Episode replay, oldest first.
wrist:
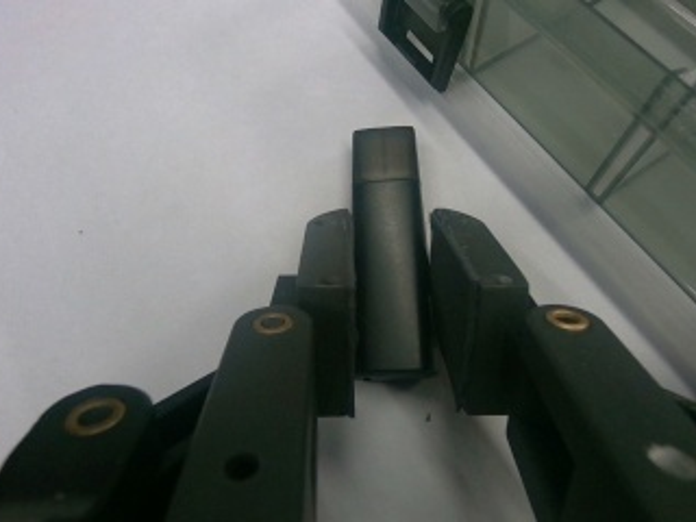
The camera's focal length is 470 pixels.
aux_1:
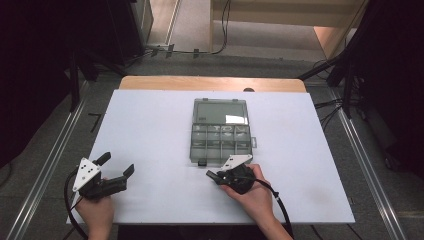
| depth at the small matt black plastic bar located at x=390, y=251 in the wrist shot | 9.5 cm |
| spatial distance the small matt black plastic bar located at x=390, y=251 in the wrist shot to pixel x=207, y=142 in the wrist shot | 6.5 cm |
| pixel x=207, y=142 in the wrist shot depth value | 12.8 cm |
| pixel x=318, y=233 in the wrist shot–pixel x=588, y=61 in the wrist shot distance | 5.9 cm |
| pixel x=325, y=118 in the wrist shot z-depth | 12.8 cm |
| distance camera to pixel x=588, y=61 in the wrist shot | 8.5 cm |
